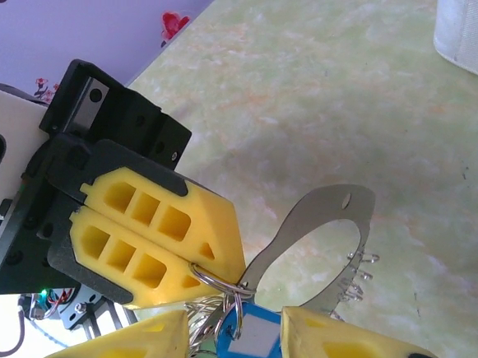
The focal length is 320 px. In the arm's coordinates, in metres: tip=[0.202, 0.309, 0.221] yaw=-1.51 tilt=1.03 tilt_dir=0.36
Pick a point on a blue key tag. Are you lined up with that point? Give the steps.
Blue key tag: at (257, 346)
Spot straight below the gripper: (264, 333)
Error right in the image ≈ -0.005 m
Error up in the image ≈ -0.003 m
Image right, in the arm's axes = (cos(yaw), sin(yaw)) = (cos(-1.51), sin(-1.51)) = (0.061, -0.998)
Image up, in the arm's axes = (-sin(yaw), cos(yaw)) = (0.998, 0.061)
Move = error right × image right + error up × image up = -0.005 × (0.061, -0.998) + (-0.003) × (0.998, 0.061) = (-0.003, 0.005) m
Goal = tip + move = (0.202, 0.309) + (-0.003, 0.005) = (0.199, 0.314) m
Length of the move = √((-0.003)² + 0.005²) = 0.006 m
Lined up (within 0.02 m)? 0.006 < 0.02, so yes
